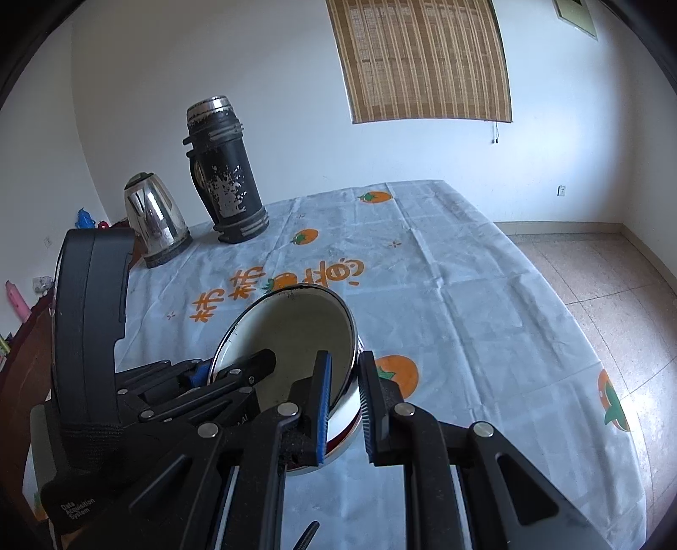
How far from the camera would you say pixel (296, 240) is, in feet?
1.6 feet
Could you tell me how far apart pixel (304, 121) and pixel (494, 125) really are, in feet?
4.4 feet
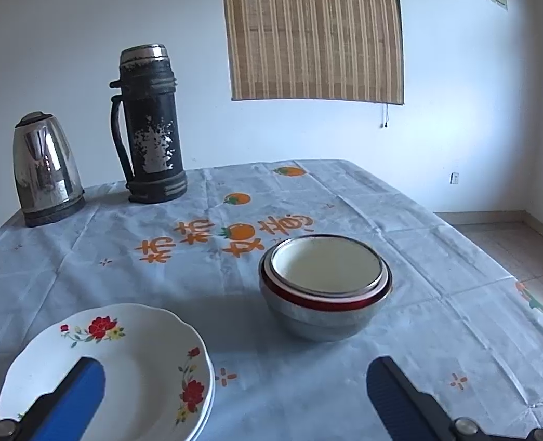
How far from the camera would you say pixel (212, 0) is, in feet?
5.0 feet
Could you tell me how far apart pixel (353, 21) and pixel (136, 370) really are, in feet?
7.2 feet
